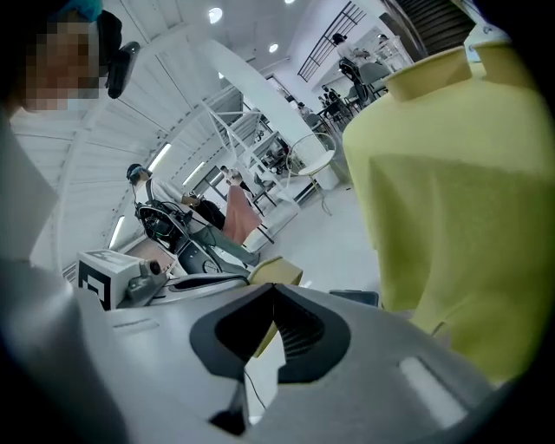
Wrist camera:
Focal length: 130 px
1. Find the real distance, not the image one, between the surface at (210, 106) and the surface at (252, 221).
5.3 ft
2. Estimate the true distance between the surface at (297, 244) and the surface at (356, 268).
2.3 ft
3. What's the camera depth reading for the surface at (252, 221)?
5.4 ft
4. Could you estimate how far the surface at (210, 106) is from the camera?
4.2 ft
